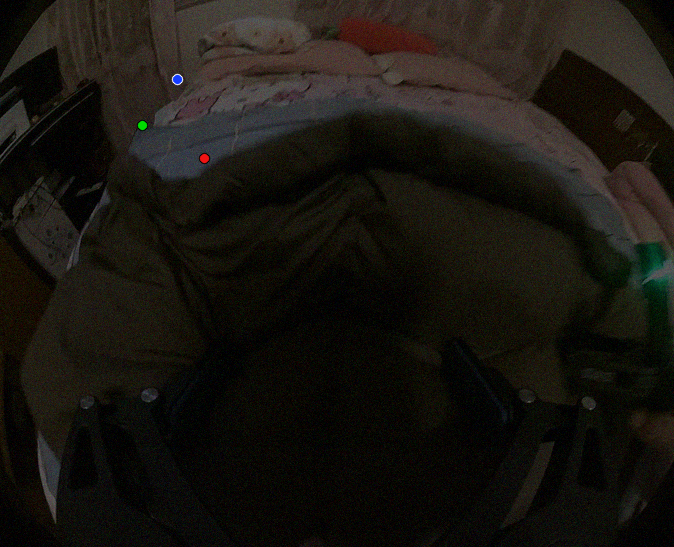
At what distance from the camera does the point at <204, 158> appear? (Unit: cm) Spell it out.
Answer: thirty-eight centimetres
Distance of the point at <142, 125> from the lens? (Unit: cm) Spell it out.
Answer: ninety-two centimetres
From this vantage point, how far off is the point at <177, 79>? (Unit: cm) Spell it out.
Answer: eighty-four centimetres
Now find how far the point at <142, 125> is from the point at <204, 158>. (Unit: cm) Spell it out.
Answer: one hundred eleven centimetres
